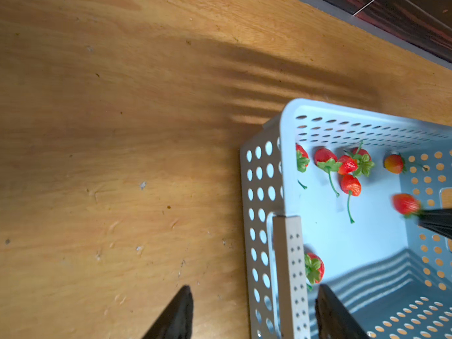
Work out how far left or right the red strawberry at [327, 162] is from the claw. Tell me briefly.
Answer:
It's 89mm to the right.
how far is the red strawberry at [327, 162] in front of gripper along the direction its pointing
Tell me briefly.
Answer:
The red strawberry at [327, 162]: 156mm.
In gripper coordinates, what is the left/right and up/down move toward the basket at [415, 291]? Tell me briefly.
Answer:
Move the gripper 233mm to the right and 192mm down.
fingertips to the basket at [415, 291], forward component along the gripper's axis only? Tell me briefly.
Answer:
Something like 137mm.
